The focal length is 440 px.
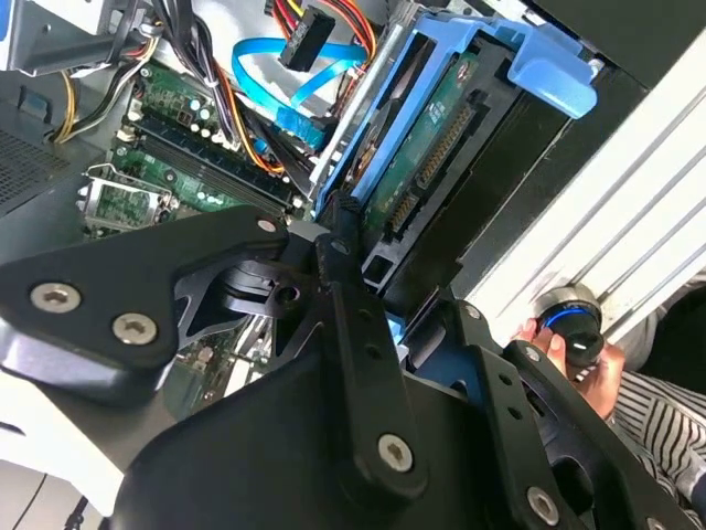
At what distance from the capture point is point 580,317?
0.42m

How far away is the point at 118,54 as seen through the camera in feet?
0.89

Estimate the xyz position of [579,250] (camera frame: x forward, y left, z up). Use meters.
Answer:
(0.423, -0.222, 0.013)

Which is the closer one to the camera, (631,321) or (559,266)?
(559,266)

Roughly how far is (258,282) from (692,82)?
0.40 meters

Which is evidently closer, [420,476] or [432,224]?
[420,476]

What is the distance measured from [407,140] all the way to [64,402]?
0.11 m

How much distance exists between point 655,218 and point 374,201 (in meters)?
0.38

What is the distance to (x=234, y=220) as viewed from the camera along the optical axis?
10.4 cm

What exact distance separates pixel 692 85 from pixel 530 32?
13.39 inches

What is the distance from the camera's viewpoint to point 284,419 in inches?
2.69

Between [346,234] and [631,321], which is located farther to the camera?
[631,321]

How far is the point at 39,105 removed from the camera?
358 mm

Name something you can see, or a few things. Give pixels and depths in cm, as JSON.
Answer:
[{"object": "disk", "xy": [432, 134], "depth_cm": 12.2}]

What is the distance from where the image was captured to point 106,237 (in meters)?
0.08

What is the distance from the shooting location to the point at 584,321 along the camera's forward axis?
418mm

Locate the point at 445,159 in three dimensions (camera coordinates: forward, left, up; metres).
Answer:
(0.117, -0.025, 0.028)

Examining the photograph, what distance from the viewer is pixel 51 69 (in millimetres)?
222
